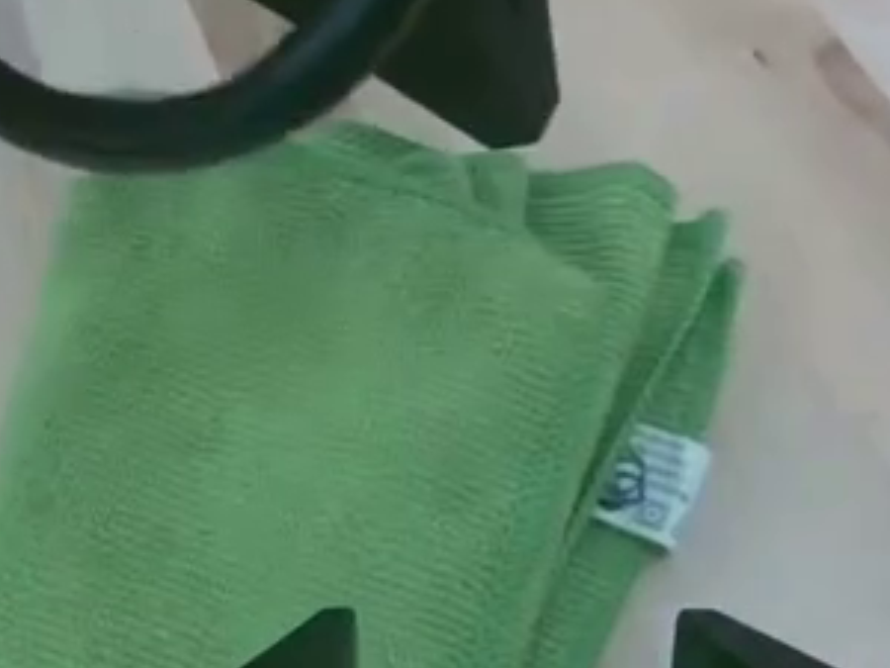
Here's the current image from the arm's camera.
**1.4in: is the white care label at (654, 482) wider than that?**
No

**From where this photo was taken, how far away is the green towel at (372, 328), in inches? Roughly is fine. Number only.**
7

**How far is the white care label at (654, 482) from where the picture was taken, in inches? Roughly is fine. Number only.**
7

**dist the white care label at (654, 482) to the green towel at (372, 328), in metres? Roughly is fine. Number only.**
0.06

